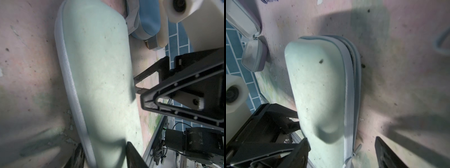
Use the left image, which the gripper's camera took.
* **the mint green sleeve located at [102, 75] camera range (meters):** 0.079
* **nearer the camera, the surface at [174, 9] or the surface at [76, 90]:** surface at [76, 90]
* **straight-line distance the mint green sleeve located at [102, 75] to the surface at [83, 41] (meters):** 0.028
